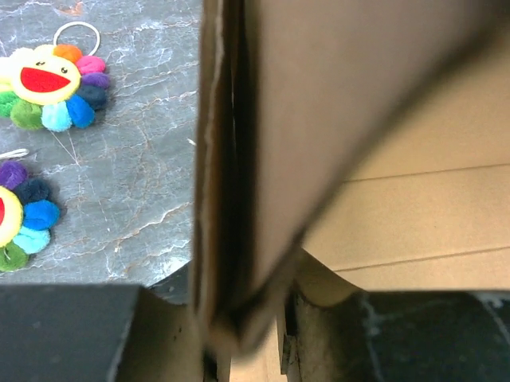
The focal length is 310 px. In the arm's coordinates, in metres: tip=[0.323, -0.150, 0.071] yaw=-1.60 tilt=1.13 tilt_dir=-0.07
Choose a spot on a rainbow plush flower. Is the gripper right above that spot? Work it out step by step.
Rainbow plush flower: at (53, 87)
Spot straight below the gripper: (250, 242)
Gap right in the picture ≈ -0.127 m
Gap up in the picture ≈ 0.096 m
Picture right, in the arm's axes = (cos(yaw), sin(yaw)) = (cos(-1.60), sin(-1.60)) = (-0.029, -1.000)
Picture up, in the arm's axes = (-sin(yaw), cos(yaw)) = (1.000, -0.029)
Move = gap right × picture right + gap up × picture up = -0.127 × (-0.029, -1.000) + 0.096 × (1.000, -0.029) = (0.100, 0.124) m
Target = tip + move = (0.323, -0.150) + (0.100, 0.124) = (0.423, -0.026) m
Length of the move = √(0.100² + 0.124²) = 0.159 m
Lined up (within 0.02 m)? 0.159 ≥ 0.02, so no
